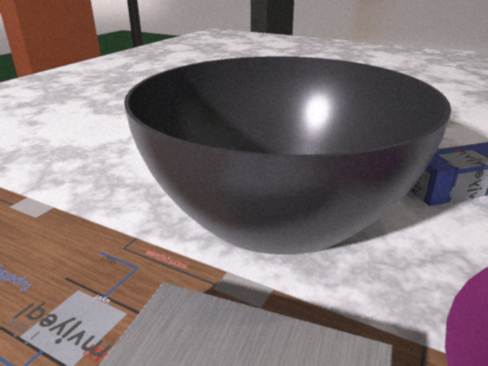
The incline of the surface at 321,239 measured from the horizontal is 56 deg.
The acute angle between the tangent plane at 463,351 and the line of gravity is 75 deg.
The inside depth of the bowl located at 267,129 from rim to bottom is 0.07 m.
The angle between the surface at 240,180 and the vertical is 11 deg.
